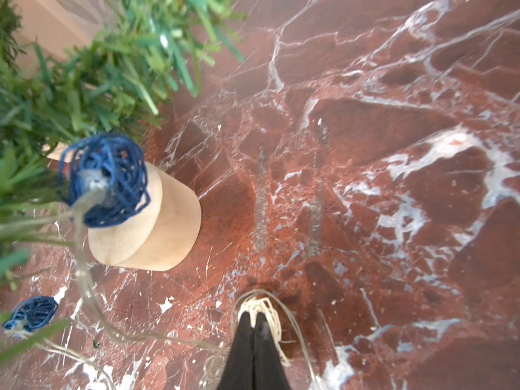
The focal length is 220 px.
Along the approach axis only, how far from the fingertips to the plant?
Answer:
0.7 inches
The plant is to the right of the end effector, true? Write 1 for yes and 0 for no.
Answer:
0
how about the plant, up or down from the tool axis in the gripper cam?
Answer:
up
